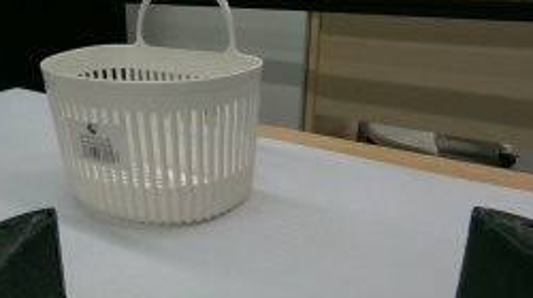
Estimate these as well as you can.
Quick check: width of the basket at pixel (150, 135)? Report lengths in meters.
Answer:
Close to 0.141 m.
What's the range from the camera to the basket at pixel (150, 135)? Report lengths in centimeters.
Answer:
I'd estimate 28.5 cm.
